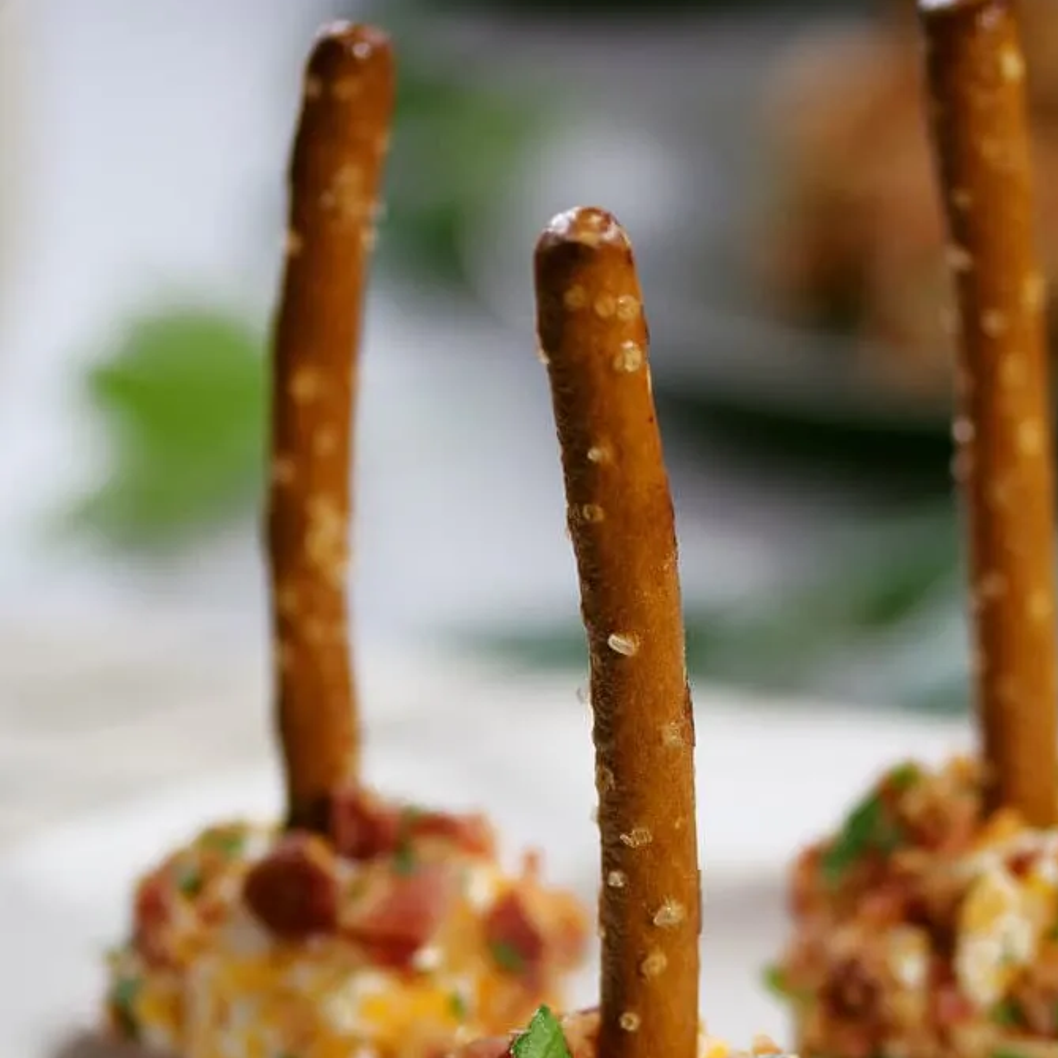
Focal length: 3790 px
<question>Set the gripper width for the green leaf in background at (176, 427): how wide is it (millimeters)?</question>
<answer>About 27 millimeters, judging by the image.</answer>
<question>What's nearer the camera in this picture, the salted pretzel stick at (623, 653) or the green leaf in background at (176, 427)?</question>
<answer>The salted pretzel stick.</answer>
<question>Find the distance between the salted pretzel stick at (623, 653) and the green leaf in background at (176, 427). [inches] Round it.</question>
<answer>roughly 12 inches</answer>
